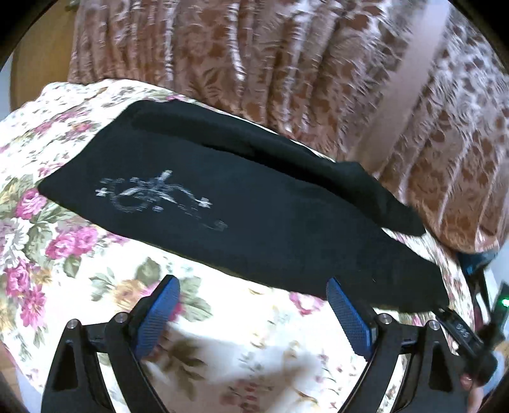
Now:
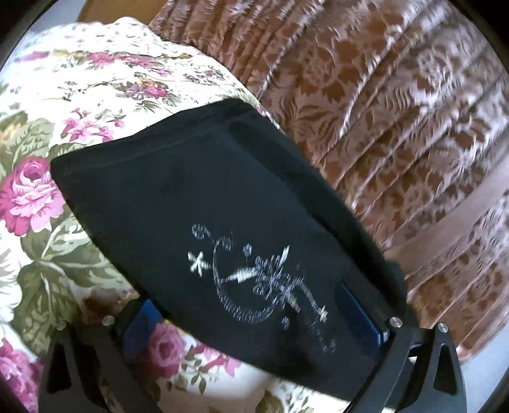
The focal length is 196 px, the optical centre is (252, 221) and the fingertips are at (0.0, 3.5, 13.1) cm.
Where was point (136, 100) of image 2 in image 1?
[73, 140]
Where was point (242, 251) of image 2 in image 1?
[130, 181]
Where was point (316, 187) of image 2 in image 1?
[207, 127]
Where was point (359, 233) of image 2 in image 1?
[251, 144]
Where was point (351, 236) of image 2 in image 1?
[248, 148]
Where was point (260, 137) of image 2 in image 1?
[156, 117]
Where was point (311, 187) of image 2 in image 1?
[203, 129]
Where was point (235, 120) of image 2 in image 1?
[136, 116]
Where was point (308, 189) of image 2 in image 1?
[200, 131]
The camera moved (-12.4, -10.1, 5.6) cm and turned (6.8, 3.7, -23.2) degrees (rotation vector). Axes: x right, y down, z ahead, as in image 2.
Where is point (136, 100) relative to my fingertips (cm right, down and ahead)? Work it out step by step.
Match in image 1: (73, 140)
Lens distortion: too large to triangulate
Estimated depth: about 15.5 cm
Right of the camera: about -12.7 cm
Down from the camera: about -13.2 cm
From the fingertips = (right, down, depth) - fingertips = (-12.7, -13.2, 15.5) - (0.0, 3.5, 13.1) = (-12.7, -16.7, 2.4) cm
Would closing now pinch that exact spot? no
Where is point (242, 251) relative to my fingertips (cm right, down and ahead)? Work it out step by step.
Match in image 1: (130, 181)
Lens distortion: too large to triangulate
Estimated depth: about 13.1 cm
Right of the camera = (x - centre x) * depth / focal length = (242 - 252) * 13.1 / 196 = -0.7 cm
Down from the camera = (y - centre y) * depth / focal length = (251 - 221) * 13.1 / 196 = 2.0 cm
From the fingertips = (right, down, depth) - fingertips = (-0.7, 2.0, 13.1) - (0.0, 3.5, 13.1) = (-0.7, -1.5, 0.0) cm
Would closing now pinch that exact spot? maybe
